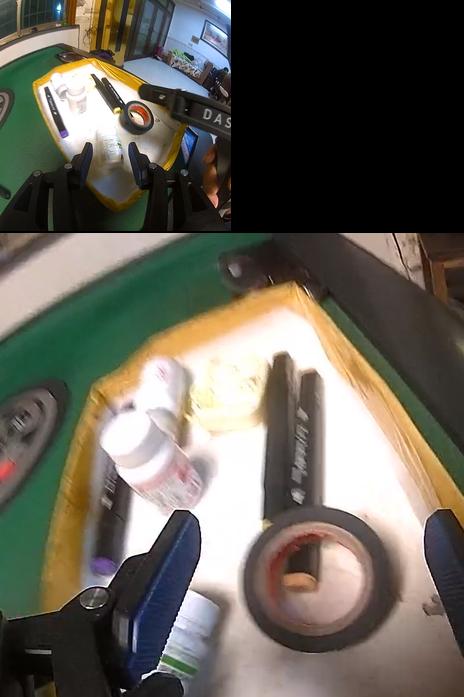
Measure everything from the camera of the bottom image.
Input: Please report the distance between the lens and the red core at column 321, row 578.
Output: Depth: 178 millimeters.
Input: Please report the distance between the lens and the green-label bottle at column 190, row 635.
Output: Depth: 168 millimeters.
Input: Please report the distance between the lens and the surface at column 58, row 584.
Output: Depth: 200 millimeters.
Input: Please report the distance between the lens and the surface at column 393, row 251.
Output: Depth: 1369 millimeters.
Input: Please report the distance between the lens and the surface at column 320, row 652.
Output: Depth: 150 millimeters.
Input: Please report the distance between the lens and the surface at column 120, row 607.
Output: Depth: 81 millimeters.
